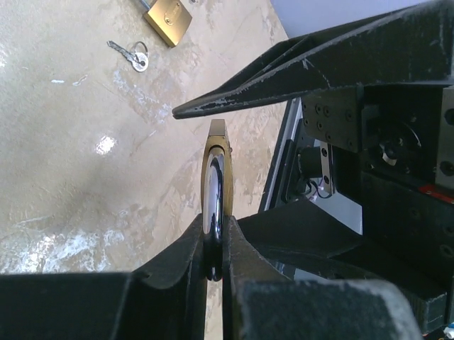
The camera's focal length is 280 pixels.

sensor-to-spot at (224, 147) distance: 13.8 cm
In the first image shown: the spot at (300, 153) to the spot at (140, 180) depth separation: 26.0 cm
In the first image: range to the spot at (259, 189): 46.2 cm
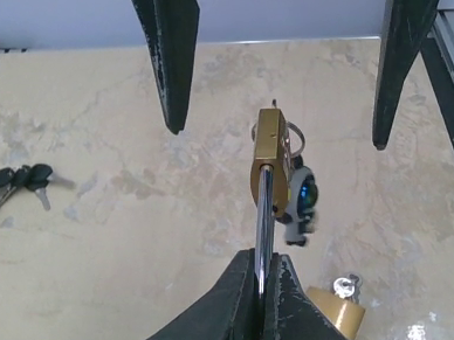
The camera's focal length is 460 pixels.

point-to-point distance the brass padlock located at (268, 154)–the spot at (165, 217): 38.2 cm
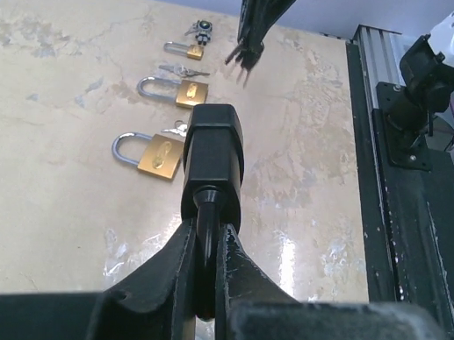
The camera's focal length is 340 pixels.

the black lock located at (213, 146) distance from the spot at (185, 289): 6.5 cm
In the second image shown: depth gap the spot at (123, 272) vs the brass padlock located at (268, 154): 32.8 cm
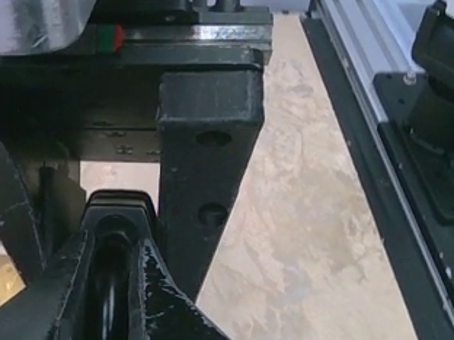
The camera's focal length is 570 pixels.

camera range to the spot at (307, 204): 50.1 cm
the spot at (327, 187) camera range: 51.9 cm
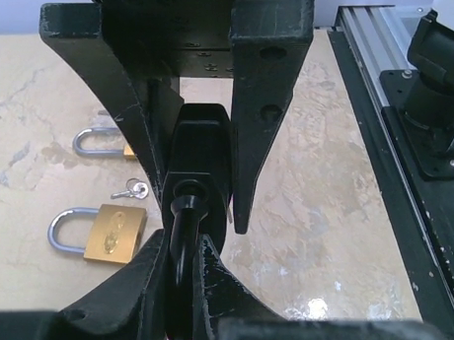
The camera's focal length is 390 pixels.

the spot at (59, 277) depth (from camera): 37.5 cm
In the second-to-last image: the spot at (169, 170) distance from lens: 13.7 cm
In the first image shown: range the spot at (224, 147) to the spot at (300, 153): 43.2 cm
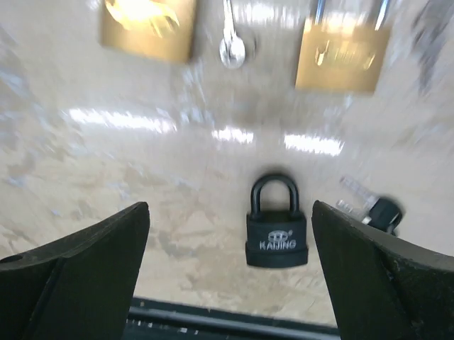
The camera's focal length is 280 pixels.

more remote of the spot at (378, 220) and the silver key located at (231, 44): the spot at (378, 220)
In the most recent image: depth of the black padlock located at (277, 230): 24.0 cm
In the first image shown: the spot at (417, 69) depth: 8.5 cm
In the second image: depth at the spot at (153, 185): 55.3 cm
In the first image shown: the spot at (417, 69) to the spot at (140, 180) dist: 25.5 cm
